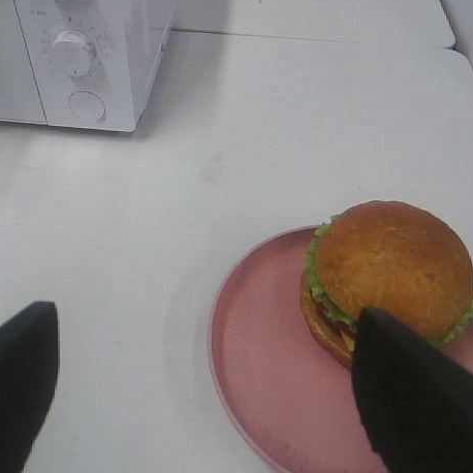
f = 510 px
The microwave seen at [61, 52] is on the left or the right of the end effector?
Left.
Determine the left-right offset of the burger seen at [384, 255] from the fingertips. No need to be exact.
Right 4 inches.
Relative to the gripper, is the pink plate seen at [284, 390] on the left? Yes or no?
No.
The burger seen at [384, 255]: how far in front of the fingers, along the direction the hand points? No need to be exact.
About 7 inches.
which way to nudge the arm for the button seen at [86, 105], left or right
Left.
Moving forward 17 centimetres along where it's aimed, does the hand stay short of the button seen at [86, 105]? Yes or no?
Yes.
